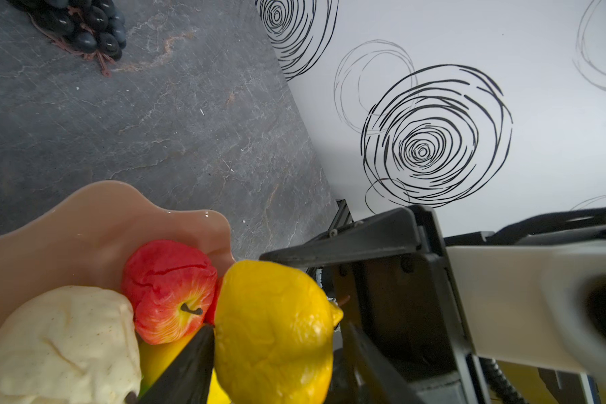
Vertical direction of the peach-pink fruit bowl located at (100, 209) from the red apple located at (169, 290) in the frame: up
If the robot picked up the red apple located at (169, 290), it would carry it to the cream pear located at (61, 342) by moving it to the left in the frame.
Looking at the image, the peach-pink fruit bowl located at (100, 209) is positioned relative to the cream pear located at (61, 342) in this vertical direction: up.
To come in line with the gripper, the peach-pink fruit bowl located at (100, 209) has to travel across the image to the right.
